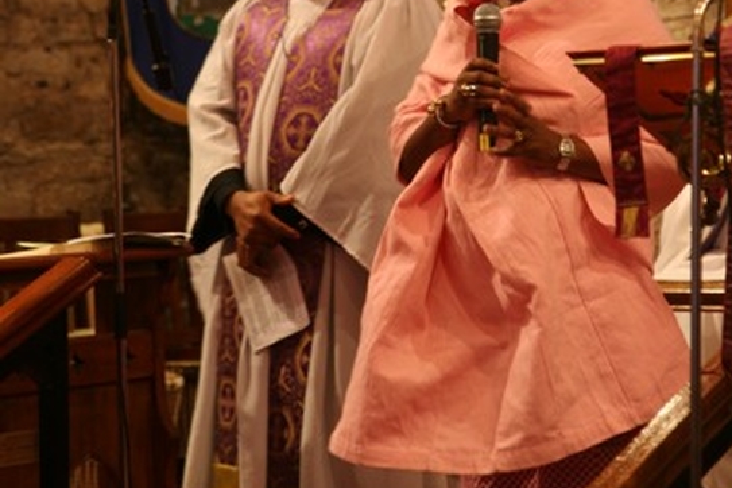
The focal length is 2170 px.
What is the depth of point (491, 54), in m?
3.219
